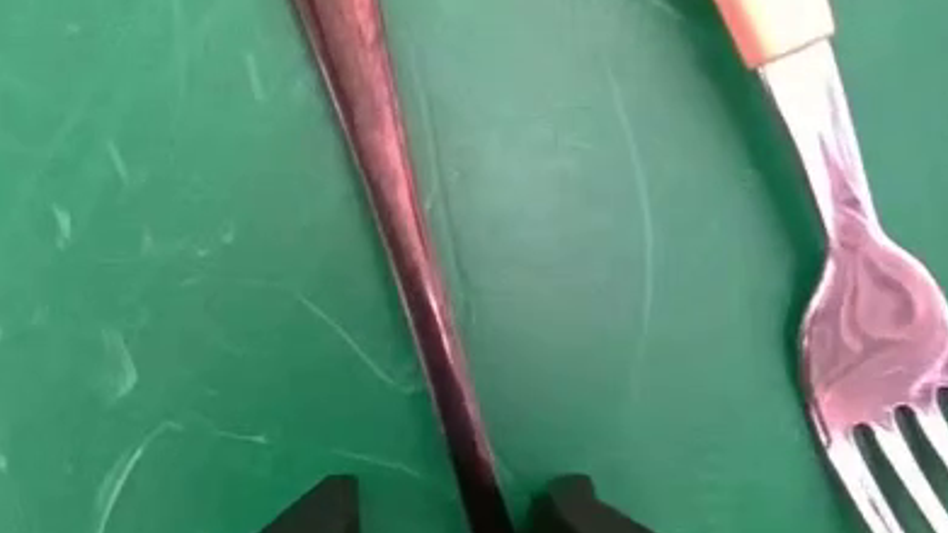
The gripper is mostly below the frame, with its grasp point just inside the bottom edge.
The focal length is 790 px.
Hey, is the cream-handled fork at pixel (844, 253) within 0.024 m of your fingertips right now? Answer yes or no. No
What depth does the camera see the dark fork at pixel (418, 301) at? Approx. 0.093 m
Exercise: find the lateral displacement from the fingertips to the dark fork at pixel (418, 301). 0.005 m left
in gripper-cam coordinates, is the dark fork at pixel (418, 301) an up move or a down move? Up
